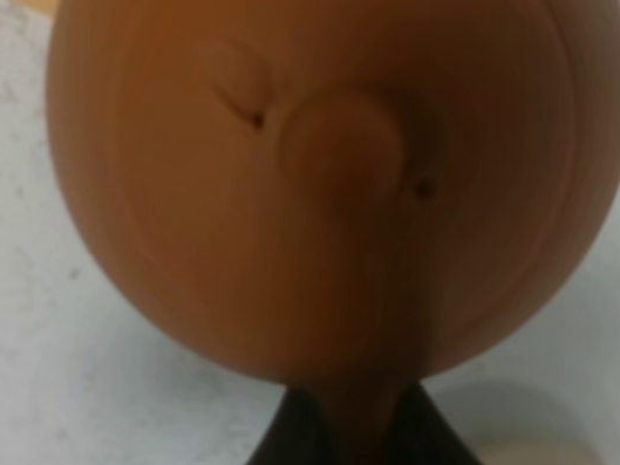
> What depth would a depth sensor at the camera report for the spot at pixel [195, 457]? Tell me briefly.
19.8 centimetres from the camera.
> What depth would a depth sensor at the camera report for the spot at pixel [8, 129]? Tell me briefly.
17.4 centimetres from the camera.
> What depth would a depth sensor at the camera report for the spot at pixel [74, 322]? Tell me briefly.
18.3 centimetres from the camera.
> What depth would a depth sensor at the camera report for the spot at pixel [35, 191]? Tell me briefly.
17.7 centimetres from the camera.
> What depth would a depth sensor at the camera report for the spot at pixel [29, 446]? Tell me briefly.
18.2 centimetres from the camera.
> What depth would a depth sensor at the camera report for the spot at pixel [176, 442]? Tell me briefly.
19.5 centimetres from the camera.
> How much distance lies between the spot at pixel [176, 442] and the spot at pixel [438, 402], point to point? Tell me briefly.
Estimated: 8.2 centimetres.
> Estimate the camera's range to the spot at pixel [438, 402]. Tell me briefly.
Maybe 22.3 centimetres.
